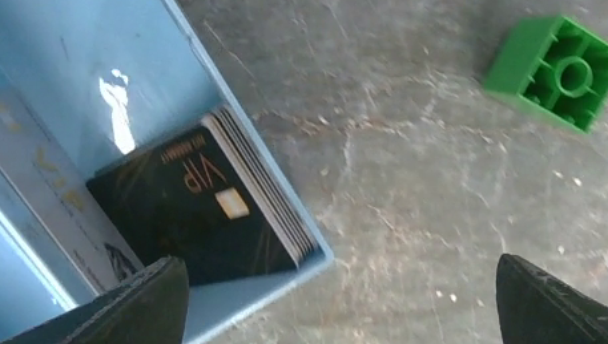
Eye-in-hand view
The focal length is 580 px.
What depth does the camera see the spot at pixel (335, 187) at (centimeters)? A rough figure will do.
about 25 cm
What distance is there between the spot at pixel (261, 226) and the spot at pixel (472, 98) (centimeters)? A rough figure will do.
about 12 cm
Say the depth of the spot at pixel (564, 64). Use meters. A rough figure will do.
about 0.20 m
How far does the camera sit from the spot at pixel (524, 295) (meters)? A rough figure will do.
about 0.12 m
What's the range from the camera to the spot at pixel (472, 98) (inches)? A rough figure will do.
about 10 in
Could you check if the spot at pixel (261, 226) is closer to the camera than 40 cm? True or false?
true
